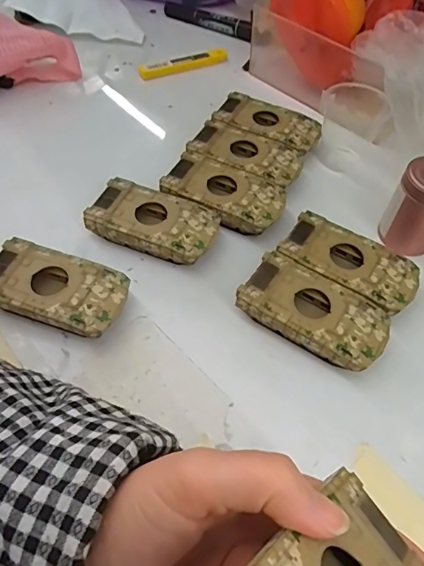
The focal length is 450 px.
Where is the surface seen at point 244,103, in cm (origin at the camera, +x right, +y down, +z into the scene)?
(3.1, -17.1, 42.5)

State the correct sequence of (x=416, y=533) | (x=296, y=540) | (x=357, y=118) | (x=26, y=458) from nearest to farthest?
(x=296, y=540), (x=26, y=458), (x=416, y=533), (x=357, y=118)

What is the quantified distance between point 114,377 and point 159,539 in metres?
0.144

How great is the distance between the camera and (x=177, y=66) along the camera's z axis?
0.494 m

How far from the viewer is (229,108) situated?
422 mm

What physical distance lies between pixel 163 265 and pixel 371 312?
0.507ft

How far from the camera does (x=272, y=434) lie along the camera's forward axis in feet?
0.898

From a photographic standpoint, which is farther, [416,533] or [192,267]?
[192,267]

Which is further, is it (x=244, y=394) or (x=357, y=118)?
(x=357, y=118)

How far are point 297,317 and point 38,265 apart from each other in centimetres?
18.0

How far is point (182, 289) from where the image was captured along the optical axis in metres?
0.333

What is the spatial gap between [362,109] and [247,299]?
25.4 cm

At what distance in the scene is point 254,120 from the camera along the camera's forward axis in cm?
42.1

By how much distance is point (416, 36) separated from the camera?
15.26 inches

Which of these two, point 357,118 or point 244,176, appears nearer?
point 244,176

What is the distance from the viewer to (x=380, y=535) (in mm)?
171

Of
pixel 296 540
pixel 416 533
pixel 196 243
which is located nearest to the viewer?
pixel 296 540

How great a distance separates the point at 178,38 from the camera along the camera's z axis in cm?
55.0

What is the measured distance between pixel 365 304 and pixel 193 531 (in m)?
0.196

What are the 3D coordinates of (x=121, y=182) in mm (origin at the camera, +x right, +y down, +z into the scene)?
(-72, -81, 356)

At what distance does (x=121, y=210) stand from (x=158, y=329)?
0.322 feet

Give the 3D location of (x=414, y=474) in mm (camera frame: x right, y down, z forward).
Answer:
(118, 111, 260)

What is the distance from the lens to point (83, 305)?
0.290m
